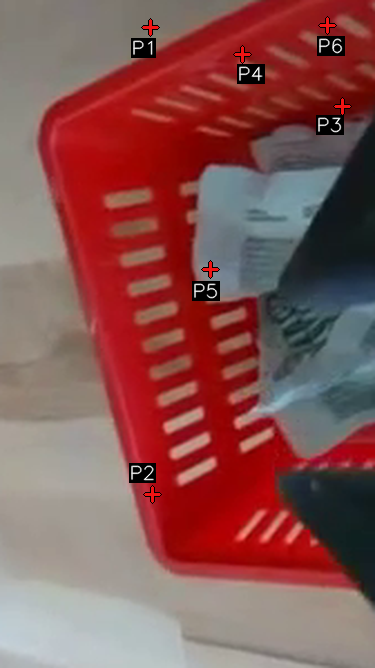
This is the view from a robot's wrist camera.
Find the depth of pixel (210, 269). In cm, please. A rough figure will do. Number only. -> 19
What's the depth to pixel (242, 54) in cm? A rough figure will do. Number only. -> 14
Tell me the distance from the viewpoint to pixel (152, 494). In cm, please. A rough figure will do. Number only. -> 18
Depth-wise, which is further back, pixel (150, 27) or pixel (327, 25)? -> pixel (150, 27)
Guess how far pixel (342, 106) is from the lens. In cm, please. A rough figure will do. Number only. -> 18
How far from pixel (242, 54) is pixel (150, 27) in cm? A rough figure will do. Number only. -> 8
